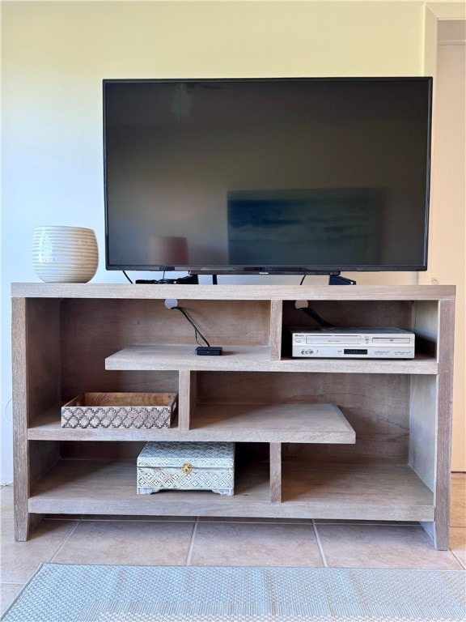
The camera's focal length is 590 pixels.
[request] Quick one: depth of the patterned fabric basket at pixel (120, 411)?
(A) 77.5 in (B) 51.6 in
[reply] A
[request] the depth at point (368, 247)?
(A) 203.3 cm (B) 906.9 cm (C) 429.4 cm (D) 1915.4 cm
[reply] A
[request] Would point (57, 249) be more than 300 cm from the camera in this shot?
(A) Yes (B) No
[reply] B
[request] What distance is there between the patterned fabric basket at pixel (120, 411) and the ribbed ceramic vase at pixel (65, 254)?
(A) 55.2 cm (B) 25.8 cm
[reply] A
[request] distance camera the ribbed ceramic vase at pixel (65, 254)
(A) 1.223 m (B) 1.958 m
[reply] B
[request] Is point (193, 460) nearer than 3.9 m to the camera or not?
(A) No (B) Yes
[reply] B
